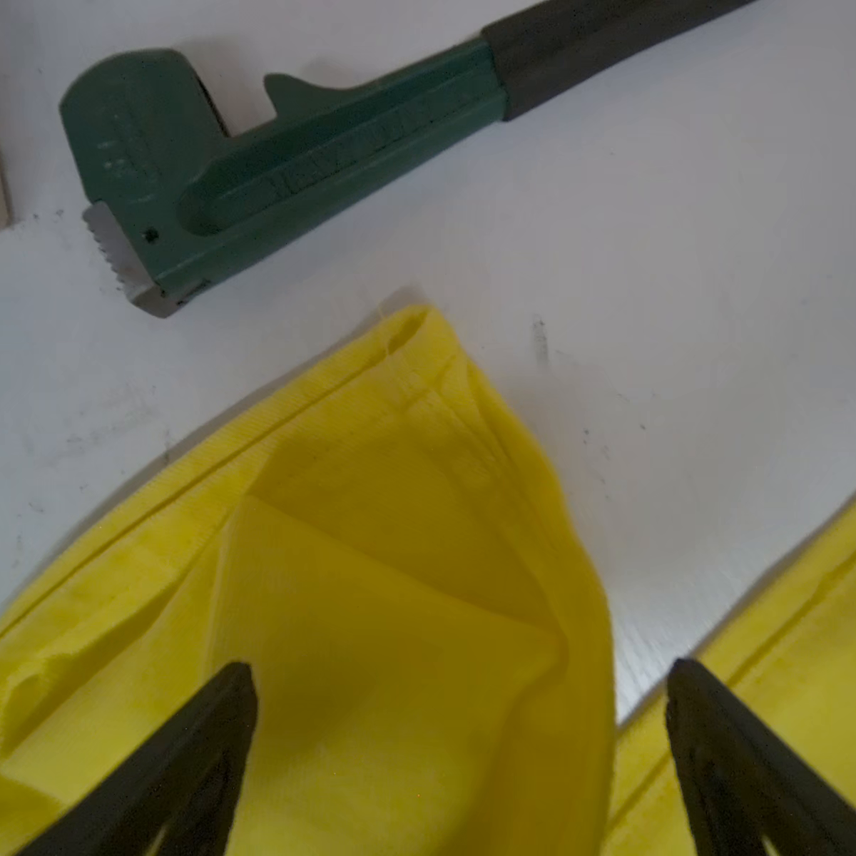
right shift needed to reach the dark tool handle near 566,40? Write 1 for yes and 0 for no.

1

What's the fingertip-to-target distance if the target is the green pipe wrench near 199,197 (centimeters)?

13.0 cm

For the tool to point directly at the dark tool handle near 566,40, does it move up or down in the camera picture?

up

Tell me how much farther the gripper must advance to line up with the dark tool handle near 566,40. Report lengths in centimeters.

10.7 cm

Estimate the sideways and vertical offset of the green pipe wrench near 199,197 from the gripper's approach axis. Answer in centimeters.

6.8 cm to the left, 7.9 cm up

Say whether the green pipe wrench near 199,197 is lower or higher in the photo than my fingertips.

higher

